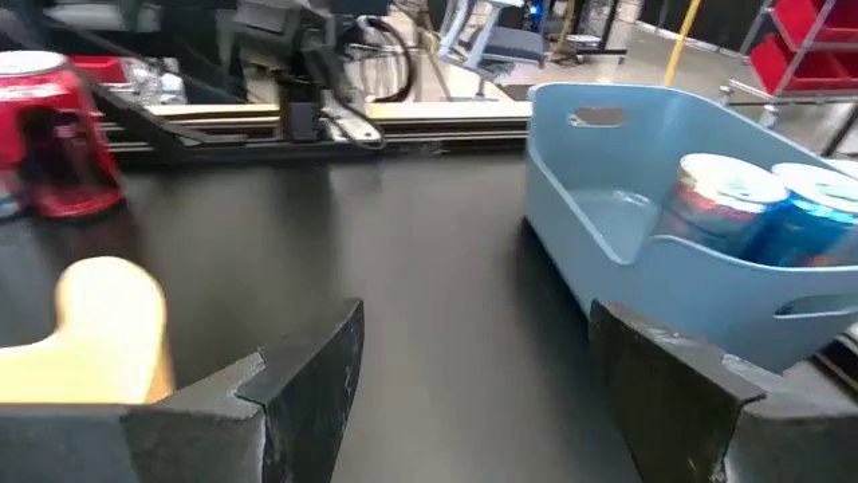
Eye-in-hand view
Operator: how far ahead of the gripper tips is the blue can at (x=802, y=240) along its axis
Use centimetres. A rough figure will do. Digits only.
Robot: 12
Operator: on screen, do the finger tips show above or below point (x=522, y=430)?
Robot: above
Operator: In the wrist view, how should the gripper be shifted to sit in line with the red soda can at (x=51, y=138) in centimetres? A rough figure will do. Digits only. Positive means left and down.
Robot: 31, -1
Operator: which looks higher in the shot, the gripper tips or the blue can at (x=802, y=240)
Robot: the blue can at (x=802, y=240)
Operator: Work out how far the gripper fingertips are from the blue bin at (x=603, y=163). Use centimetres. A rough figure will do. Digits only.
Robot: 42
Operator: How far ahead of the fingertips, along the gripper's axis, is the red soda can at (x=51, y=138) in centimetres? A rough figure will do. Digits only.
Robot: 24
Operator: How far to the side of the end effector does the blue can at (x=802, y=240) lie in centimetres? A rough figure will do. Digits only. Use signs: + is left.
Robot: -19
